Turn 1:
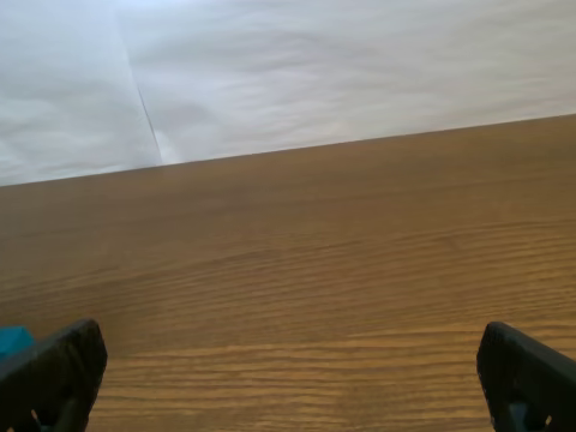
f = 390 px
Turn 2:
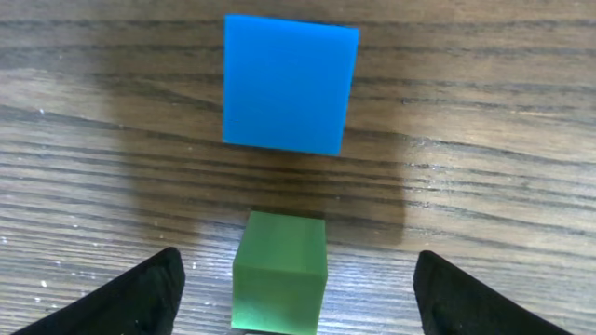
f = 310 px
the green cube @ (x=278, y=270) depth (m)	0.082
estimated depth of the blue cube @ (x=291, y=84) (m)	0.063
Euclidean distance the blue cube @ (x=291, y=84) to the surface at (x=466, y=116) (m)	0.058
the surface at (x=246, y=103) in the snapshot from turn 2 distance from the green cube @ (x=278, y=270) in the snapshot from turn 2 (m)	0.045
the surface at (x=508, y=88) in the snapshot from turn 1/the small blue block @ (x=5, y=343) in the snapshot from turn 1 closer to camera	small blue block @ (x=5, y=343) in the snapshot from turn 1
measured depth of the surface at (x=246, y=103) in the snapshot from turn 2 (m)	0.064
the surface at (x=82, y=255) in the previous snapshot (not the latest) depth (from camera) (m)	0.458
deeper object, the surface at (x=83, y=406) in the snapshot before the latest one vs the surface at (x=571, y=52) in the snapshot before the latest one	surface at (x=571, y=52) in the snapshot before the latest one
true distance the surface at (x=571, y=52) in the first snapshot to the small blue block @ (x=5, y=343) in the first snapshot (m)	0.756
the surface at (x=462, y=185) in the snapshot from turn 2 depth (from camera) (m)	0.098
